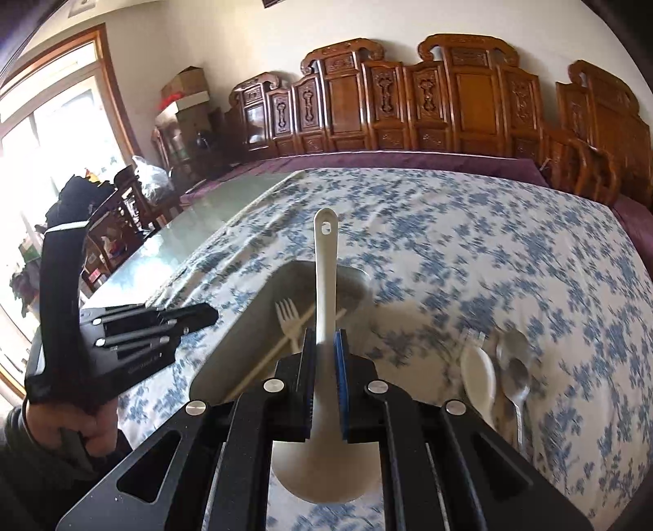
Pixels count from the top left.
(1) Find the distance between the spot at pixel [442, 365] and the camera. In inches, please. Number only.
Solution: 8.7
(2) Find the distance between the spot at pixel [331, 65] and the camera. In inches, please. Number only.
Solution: 41.5
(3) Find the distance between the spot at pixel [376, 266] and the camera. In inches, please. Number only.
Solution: 13.8
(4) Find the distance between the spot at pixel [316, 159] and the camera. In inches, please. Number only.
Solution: 49.6
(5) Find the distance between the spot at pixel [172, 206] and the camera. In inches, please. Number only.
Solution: 60.2
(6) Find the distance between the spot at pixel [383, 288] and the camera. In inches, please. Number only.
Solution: 12.6
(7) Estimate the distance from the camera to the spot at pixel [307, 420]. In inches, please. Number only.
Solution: 2.6
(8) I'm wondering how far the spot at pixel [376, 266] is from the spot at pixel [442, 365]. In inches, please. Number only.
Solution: 6.8
